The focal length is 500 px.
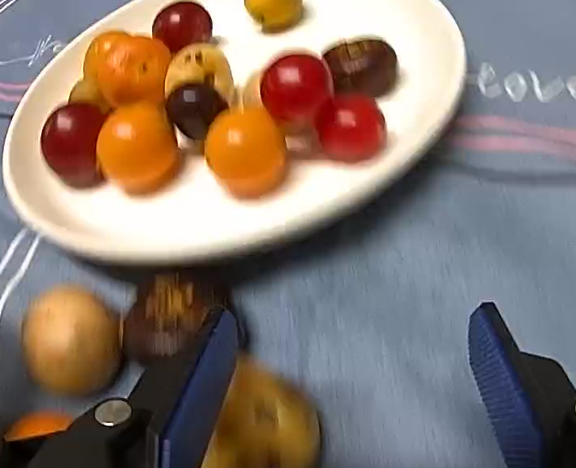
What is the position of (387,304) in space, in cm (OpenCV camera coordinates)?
(3.6, 2.6, 17.7)

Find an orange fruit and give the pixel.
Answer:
[35, 429]

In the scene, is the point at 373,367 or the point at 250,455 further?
the point at 373,367

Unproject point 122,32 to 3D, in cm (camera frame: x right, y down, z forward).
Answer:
(-10.6, -12.1, 27.7)

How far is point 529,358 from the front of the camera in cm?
9.0

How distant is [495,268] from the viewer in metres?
0.176

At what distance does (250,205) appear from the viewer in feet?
0.715

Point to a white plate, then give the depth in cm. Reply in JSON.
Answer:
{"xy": [428, 113], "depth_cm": 20.3}

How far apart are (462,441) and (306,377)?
5.6 centimetres

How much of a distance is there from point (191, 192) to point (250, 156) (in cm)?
4.4

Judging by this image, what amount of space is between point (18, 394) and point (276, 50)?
0.238 metres

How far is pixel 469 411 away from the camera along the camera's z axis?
0.146 m

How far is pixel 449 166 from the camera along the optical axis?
0.212 meters

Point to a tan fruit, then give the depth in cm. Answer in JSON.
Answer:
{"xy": [72, 338], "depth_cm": 16.7}

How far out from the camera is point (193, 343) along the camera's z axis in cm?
10.6

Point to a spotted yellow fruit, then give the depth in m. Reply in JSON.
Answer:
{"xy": [264, 440], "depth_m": 0.129}

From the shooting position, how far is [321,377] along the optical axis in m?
0.164

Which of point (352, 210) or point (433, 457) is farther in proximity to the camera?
point (352, 210)

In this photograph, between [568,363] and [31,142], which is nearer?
[568,363]

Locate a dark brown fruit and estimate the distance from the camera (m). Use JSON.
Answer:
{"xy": [166, 309], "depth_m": 0.171}

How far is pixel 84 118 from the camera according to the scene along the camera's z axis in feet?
0.744

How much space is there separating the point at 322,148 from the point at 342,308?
75 millimetres
